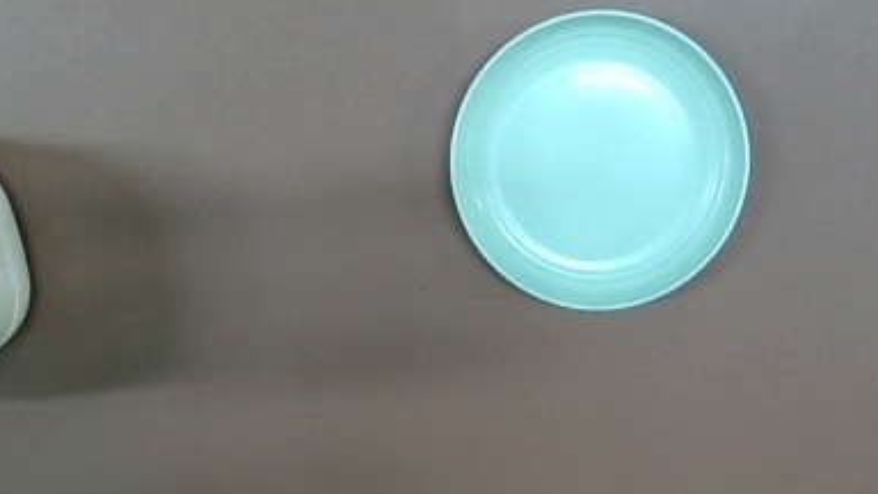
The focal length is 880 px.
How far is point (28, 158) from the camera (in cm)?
60.9
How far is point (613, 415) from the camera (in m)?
0.656
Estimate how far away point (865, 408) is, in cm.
65.0
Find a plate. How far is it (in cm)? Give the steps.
Location: (600, 142)
Endpoints: (451, 161), (748, 161)
Size in the image = 748 − 451 = 297 px
Physical size ≈ 19.6 cm
Depth = focal length × physical size ÷ size in the image = 880 × 19.6 ÷ 297 = 58.1 cm
